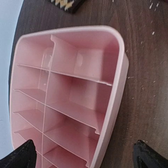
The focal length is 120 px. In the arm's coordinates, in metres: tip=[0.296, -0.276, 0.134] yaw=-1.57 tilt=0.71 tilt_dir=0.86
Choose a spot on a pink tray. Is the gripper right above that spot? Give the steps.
Pink tray: at (115, 94)
Going straight down, the gripper lands at: (102, 134)
Gap right in the image ~ 0.014 m
Gap up in the image ~ 0.046 m
Image right, in the arm's axes = (cos(yaw), sin(yaw)) = (cos(-1.57), sin(-1.57)) = (0.001, -1.000)
Image up, in the arm's axes = (-sin(yaw), cos(yaw)) = (1.000, 0.001)
Move = gap right * image right + gap up * image up = 0.014 * (0.001, -1.000) + 0.046 * (1.000, 0.001) = (0.046, -0.014) m
Goal = tip + move = (0.296, -0.276) + (0.046, -0.014) = (0.342, -0.290) m
Length of the move = sqrt(0.046**2 + (-0.014)**2) = 0.048 m
Lined up (within 0.02 m)? 0.048 >= 0.02, so no
